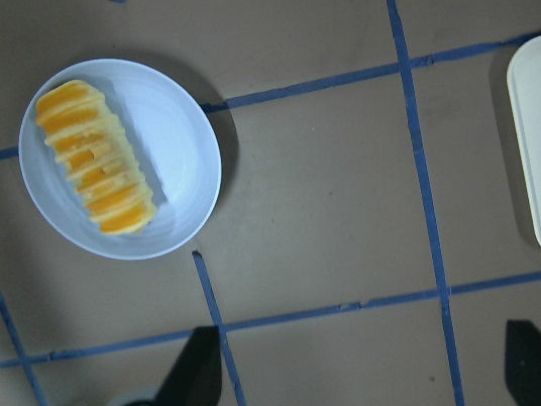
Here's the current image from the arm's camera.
Query: Quick one: is the bread at [86, 133] leftward of the tool tip? Return JSON.
Result: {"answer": true}
Query: How much does the wrist need to advance for the fingertips to be even with the bread at [86, 133], in millimetres? Return JSON.
Result: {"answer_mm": 279}
Query: Where is the bread at [86, 133] vertically relative to where my hand is pointing, in the wrist camera image, in millimetres? Return JSON. Count up as positive.
Result: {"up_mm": 55}
